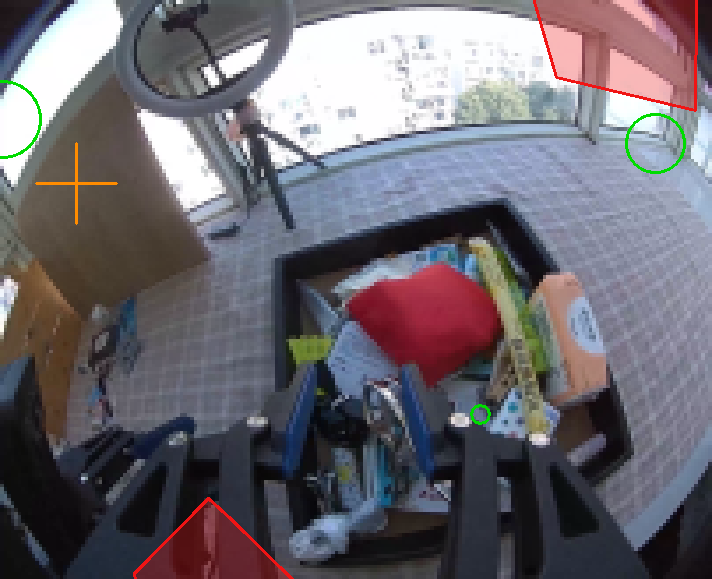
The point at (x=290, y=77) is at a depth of 36.3 centimeters.
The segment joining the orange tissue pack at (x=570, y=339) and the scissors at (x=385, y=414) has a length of 15.8 centimeters.
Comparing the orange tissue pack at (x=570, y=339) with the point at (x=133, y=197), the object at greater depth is the point at (x=133, y=197).
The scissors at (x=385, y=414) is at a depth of 18.9 centimeters.
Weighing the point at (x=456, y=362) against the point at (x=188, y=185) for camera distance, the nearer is the point at (x=456, y=362).
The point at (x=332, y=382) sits 21.3 centimeters from the camera.
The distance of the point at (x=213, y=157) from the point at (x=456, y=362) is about 48.7 centimeters.
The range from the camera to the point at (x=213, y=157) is 39.4 centimeters.
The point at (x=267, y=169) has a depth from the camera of 37.3 centimeters.
